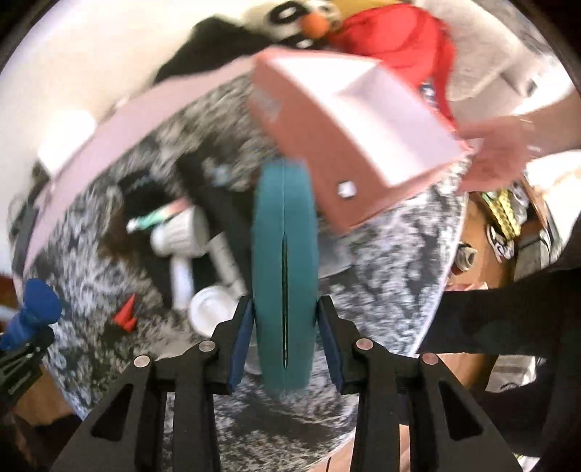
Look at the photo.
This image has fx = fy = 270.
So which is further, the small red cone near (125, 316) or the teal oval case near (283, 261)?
small red cone
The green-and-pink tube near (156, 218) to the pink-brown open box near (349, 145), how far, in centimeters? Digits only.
25.0
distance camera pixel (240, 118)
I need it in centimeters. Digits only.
36.9
